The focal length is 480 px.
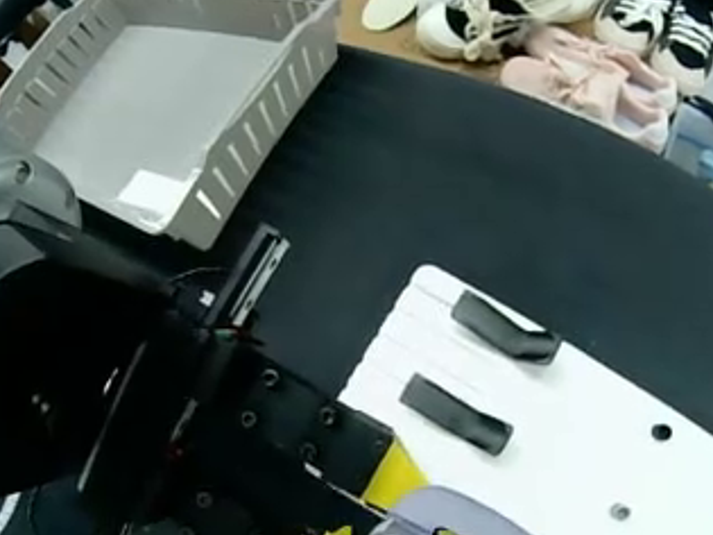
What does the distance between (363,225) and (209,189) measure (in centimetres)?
11.4

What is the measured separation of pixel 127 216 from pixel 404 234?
0.637ft

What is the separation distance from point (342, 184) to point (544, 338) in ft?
0.622

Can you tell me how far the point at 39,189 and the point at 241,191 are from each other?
0.213 meters

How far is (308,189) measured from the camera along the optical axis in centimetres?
37.0

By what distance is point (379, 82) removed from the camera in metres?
0.399

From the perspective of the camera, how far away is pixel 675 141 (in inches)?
38.12

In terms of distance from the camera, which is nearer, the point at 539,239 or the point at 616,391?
the point at 616,391

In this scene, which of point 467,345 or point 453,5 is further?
point 453,5

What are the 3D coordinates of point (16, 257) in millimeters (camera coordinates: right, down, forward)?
(-75, -6, 87)

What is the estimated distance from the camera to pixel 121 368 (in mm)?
130

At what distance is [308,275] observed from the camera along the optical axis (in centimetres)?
34.5

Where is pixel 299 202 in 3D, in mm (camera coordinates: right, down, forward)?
(-44, -51, 367)

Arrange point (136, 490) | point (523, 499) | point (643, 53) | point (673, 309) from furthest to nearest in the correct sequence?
point (643, 53) → point (673, 309) → point (523, 499) → point (136, 490)

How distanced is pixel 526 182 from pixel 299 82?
7.78 inches

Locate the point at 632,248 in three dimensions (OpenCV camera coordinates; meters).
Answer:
(0.203, -0.021, 0.313)

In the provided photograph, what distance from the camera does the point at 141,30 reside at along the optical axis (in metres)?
0.495

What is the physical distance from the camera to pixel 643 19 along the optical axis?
0.611m

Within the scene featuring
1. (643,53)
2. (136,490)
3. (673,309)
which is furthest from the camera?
(643,53)

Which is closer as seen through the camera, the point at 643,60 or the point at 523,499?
the point at 523,499

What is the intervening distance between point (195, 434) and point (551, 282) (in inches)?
10.29

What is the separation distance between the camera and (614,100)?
535mm

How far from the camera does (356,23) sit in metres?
0.753
